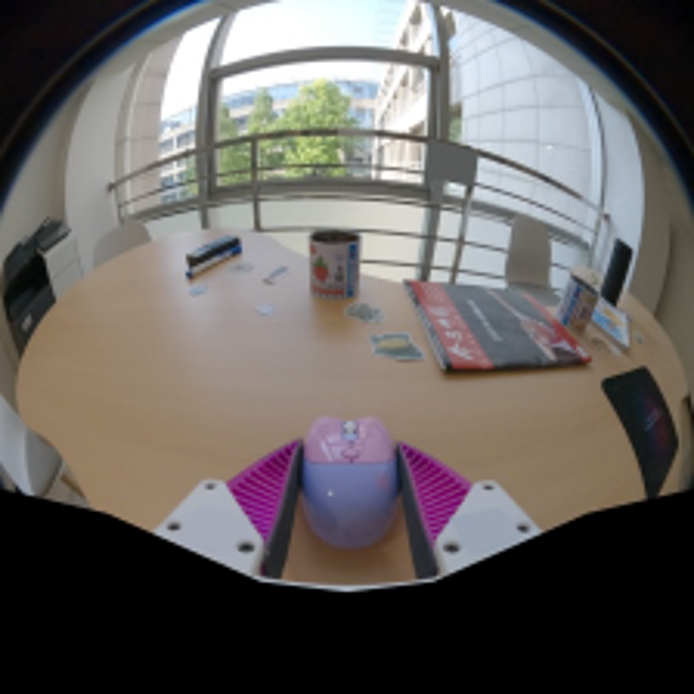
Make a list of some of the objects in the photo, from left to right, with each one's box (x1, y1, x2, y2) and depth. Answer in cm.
sticker: [263, 266, 288, 285], 43.5 cm
small printed cup: [310, 229, 359, 301], 34.0 cm
sticker: [344, 304, 384, 322], 35.8 cm
sticker: [372, 332, 424, 359], 31.0 cm
red and black book: [406, 282, 592, 372], 33.1 cm
white chair: [505, 214, 558, 301], 118.4 cm

